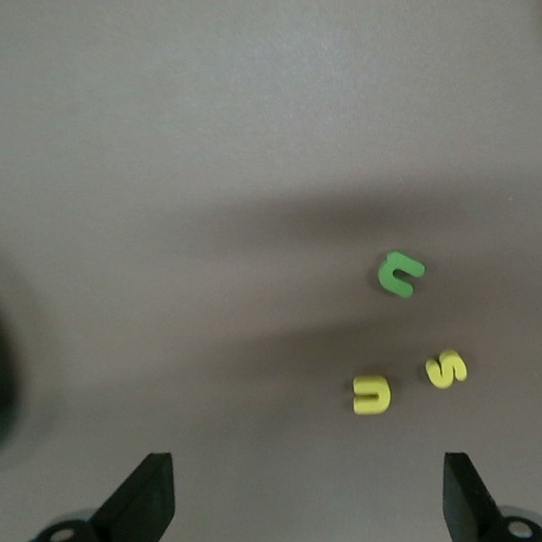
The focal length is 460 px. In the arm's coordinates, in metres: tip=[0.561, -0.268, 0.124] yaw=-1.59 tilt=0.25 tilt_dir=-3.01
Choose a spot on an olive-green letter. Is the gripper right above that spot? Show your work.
Olive-green letter: pixel (400, 275)
Going straight down, the gripper lands at: (313, 318)
Offset right in the image ≈ 0.055 m
Offset up in the image ≈ 0.026 m
Image right, in the arm's axes = (cos(yaw), sin(yaw)) = (cos(-1.59), sin(-1.59)) = (-0.019, -1.000)
Image up, in the arm's axes = (-sin(yaw), cos(yaw)) = (1.000, -0.019)
Move = offset right × image right + offset up × image up = 0.055 × (-0.019, -1.000) + 0.026 × (1.000, -0.019) = (0.025, -0.055) m
New position = tip + move = (0.561, -0.268) + (0.025, -0.055) = (0.586, -0.323) m
Distance to move = √(0.025² + (-0.055)²) = 0.060 m
Lined up (within 0.02 m)? 0.060 ≥ 0.02, so no
